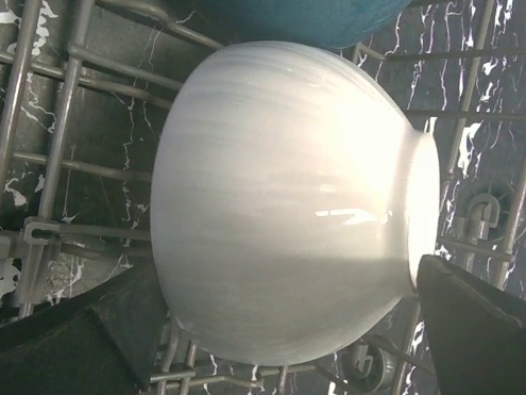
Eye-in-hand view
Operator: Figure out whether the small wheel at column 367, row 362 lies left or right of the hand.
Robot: Right
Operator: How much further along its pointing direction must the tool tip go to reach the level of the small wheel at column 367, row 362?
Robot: 9 millimetres
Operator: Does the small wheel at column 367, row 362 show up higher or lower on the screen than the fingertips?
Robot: Lower
